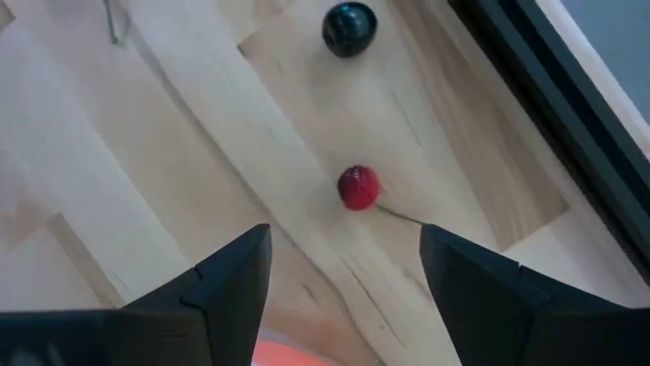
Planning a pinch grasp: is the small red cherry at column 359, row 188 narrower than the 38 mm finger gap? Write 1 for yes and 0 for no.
1
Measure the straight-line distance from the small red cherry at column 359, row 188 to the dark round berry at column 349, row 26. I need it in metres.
They're about 0.072 m apart.
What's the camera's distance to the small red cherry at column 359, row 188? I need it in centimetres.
15.3 cm, roughly.
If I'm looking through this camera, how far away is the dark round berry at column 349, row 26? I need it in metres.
Around 0.146 m.
